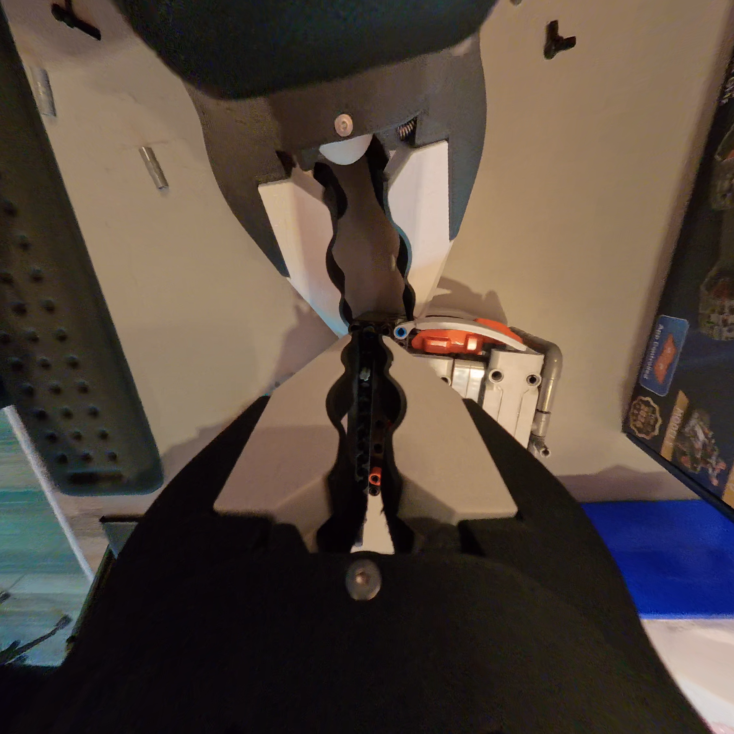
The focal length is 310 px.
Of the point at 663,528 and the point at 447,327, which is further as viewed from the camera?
the point at 663,528

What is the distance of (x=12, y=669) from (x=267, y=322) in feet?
1.459

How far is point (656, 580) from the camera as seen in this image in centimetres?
19.7

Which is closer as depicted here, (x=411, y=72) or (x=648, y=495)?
(x=411, y=72)

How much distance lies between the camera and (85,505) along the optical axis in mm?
1609

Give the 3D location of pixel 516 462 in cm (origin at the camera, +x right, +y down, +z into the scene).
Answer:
(3.6, 2.3, 7.4)

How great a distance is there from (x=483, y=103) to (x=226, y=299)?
0.203 meters

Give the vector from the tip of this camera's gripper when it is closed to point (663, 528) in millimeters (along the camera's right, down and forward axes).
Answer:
(229, 140, 86)

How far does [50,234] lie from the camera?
0.702ft

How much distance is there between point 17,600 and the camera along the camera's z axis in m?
1.884

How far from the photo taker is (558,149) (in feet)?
0.636

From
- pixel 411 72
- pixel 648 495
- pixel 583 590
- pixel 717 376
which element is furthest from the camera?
pixel 648 495

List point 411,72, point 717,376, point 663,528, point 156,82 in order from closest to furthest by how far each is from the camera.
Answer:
point 411,72 < point 717,376 < point 156,82 < point 663,528

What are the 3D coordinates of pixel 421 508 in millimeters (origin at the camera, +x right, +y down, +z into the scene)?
(12, 31, 68)

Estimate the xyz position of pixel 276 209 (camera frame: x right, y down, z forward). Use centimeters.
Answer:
(-3.5, -6.2, 12.0)

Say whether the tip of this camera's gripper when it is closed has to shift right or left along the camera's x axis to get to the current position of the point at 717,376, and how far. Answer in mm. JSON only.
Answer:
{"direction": "right", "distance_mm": 198}

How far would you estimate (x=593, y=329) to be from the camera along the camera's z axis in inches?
8.96

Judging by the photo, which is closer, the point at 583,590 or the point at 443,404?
the point at 583,590

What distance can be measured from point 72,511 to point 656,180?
2432mm

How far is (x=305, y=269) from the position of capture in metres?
0.141

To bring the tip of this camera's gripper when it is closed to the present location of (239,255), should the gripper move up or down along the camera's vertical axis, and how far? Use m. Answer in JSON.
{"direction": "up", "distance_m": 0.067}

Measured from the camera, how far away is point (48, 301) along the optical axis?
22.5 cm

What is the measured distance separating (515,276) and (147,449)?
0.337m

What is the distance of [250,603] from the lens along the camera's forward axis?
47 millimetres

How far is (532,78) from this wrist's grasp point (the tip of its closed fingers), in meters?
0.187

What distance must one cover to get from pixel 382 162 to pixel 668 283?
0.700 feet
